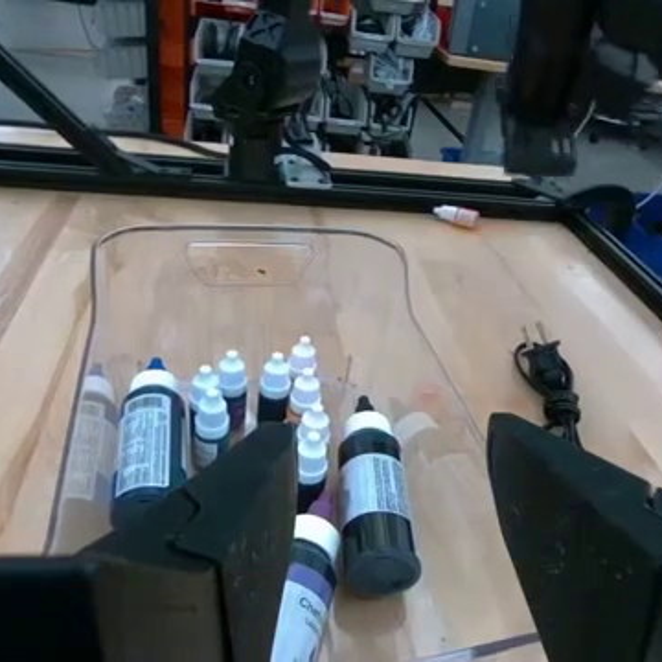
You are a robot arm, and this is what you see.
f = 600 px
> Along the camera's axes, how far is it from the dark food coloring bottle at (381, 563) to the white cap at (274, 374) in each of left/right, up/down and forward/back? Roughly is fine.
left 5 centimetres; up 7 centimetres; forward 8 centimetres
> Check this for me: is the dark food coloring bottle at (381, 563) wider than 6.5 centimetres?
no
